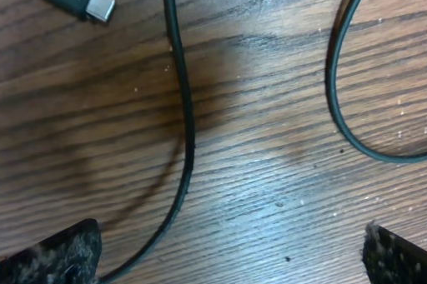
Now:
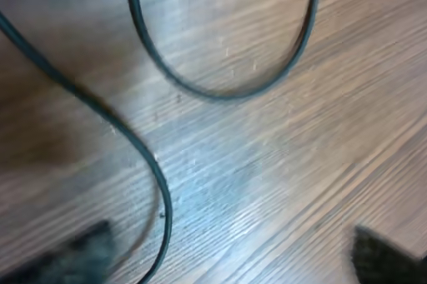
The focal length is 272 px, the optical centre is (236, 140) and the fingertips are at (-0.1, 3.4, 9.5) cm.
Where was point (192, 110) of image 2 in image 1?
[351, 161]
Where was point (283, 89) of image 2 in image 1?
out of view
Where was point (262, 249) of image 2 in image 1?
out of view
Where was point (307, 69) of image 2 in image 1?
out of view
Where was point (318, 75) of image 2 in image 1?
out of view
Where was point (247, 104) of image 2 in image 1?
[406, 165]
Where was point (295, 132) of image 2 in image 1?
out of view
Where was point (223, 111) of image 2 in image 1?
[381, 167]
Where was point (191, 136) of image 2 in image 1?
[341, 186]
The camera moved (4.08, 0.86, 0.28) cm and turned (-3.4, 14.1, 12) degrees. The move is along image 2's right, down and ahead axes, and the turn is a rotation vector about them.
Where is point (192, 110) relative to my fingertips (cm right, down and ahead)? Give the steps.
In image 1: (351, 161)
Lens distortion: small
With the camera's turn undone = (351, 161) rotated by (3.4, -14.1, -12) degrees = (279, 128)
Disparity in x = 279 - 192 = 87 px
Pixels from centre = 279 - 236 = 43 px
Depth = (focal length * move right - pixels from centre * move ahead) / disparity = (272 * 4.08 - 43 * 0.28) / 87 = (1109.76 - 12.04) / 87 = 1097.72 / 87 = 12.6 cm
Right of the camera = (x - centre x) * depth / focal length = (192 - 236) * 12.6 / 272 = -2.0 cm
Down from the camera = (y - centre y) * depth / focal length = (110 - 140) * 12.6 / 272 = -1.4 cm
Offset = (right, down, depth) - fingertips = (-2.0, -1.4, 12.6) - (-0.1, 3.4, 9.5) = (-1.9, -4.8, 3.1) cm
If I closed now, would that point be between the fingertips? no
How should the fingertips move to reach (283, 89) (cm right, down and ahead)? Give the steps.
In image 1: out of view, so can't triangulate
Estimated depth: about 14.4 cm
Right of the camera = (x - centre x) * depth / focal length = (283 - 236) * 14.4 / 272 = 2.5 cm
Down from the camera = (y - centre y) * depth / focal length = (89 - 140) * 14.4 / 272 = -2.7 cm
Offset = (right, down, depth) - fingertips = (2.5, -2.7, 14.4) - (-0.1, 3.4, 9.5) = (2.6, -6.1, 4.9) cm
If I closed now, would that point be between the fingertips? no
